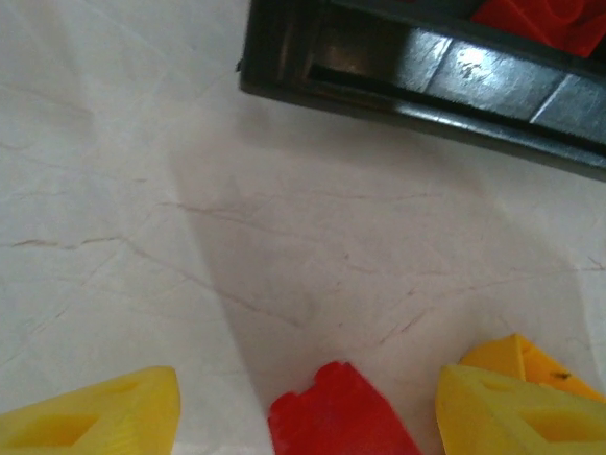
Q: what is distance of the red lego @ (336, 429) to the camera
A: 99 mm
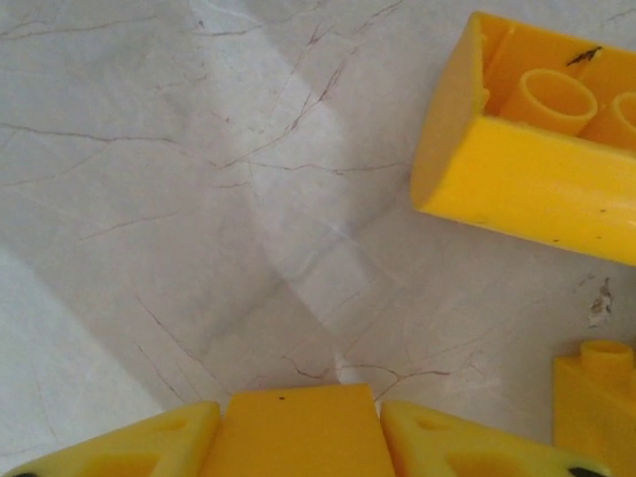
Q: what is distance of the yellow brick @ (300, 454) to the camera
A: 76 mm
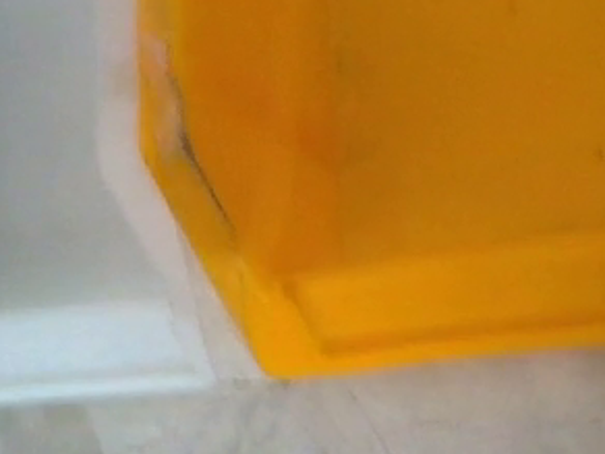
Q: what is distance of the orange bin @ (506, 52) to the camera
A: 203 mm
